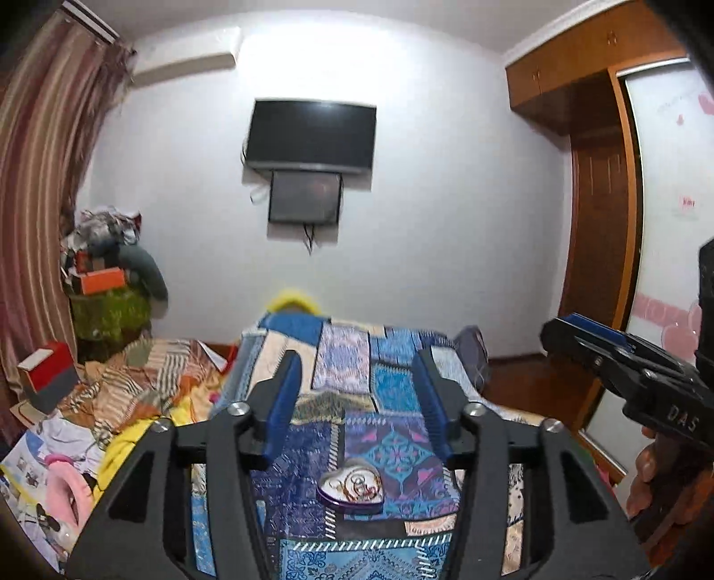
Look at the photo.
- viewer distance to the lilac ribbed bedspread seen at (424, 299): lilac ribbed bedspread not visible
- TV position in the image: (310, 136)
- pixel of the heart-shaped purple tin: (351, 489)
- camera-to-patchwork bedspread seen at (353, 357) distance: 2.8 ft
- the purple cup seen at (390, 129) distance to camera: no purple cup in this image
